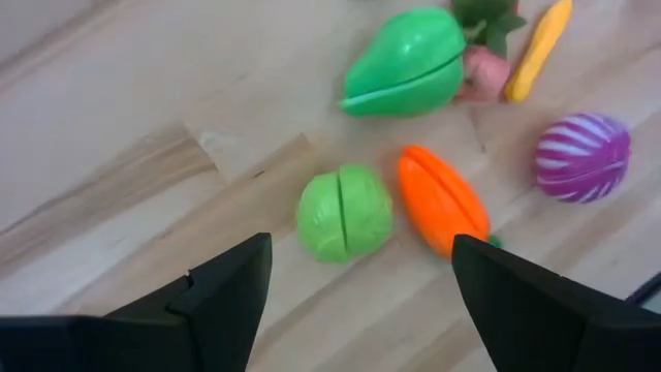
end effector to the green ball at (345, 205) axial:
0.051 m.
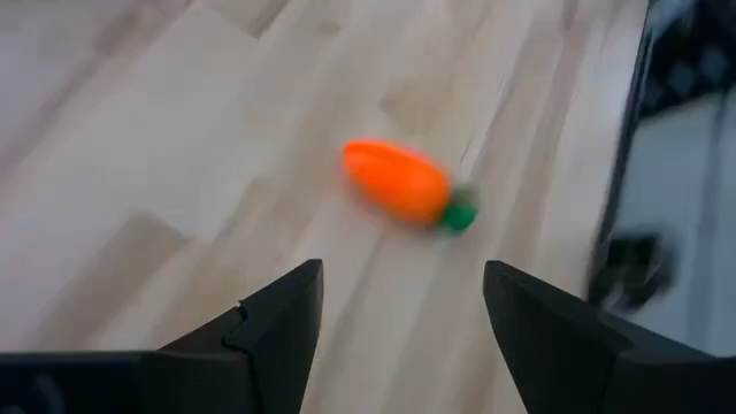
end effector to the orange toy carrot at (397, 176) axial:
0.119 m.
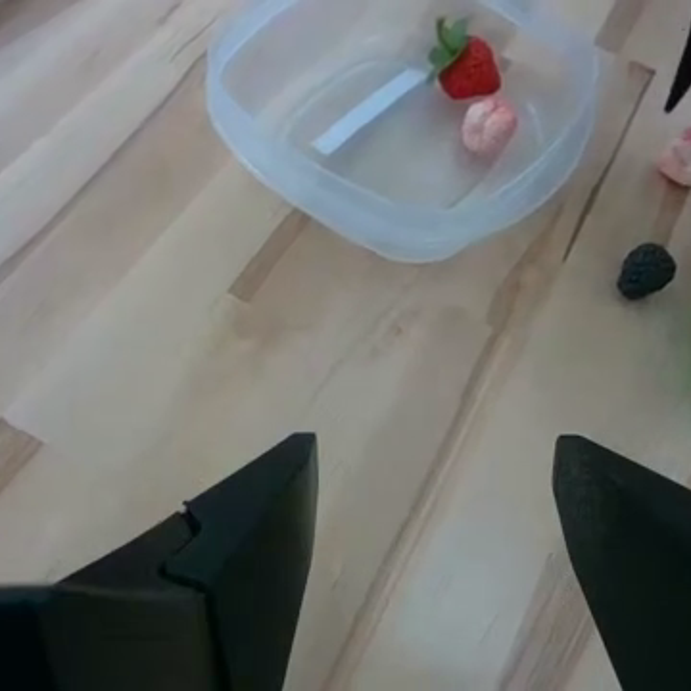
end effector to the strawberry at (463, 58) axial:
0.259 m.
